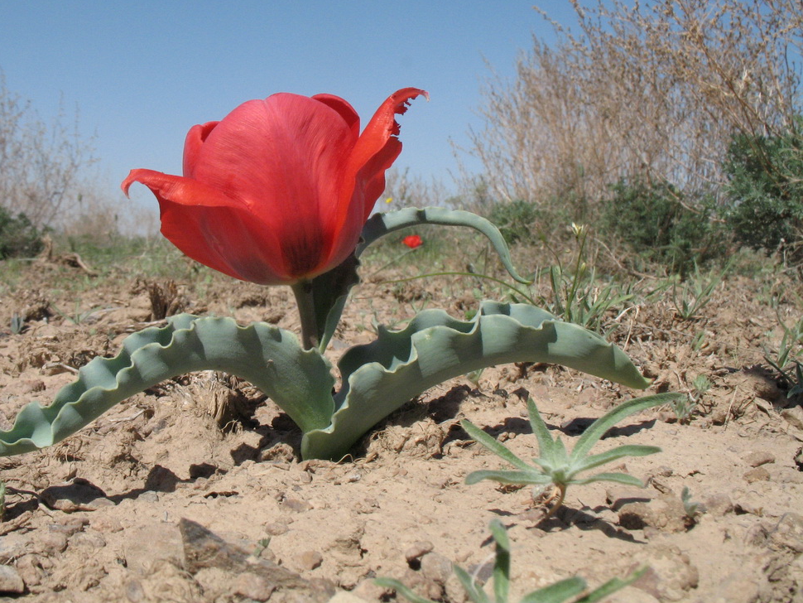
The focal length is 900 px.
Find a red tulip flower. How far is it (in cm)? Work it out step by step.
Position in the image: (277, 185)
Edge pixels: (161, 230), (424, 93)
Size in the image = √((424 - 161)² + (230 - 93)²) = 297 px
Real size ≈ 8.0 cm
Distance = focal length × real size / size in the image = 900 × 8.0 / 297 = 24.2 cm
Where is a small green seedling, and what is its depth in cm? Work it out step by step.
Position in the image: (560, 458)
Edge pixels: (465, 478), (684, 396)
Size in the image = √((684 - 465)² + (478 - 396)²) = 234 px
Real size ≈ 5.8 cm
Distance = focal length × real size / size in the image = 900 × 5.8 / 234 = 22.3 cm
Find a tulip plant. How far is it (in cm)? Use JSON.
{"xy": [311, 247], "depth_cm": 25.0}
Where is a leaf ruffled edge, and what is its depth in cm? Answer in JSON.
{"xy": [158, 365], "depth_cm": 23.9}
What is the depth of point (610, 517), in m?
0.23
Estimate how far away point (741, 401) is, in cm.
29.4
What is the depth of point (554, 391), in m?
0.32
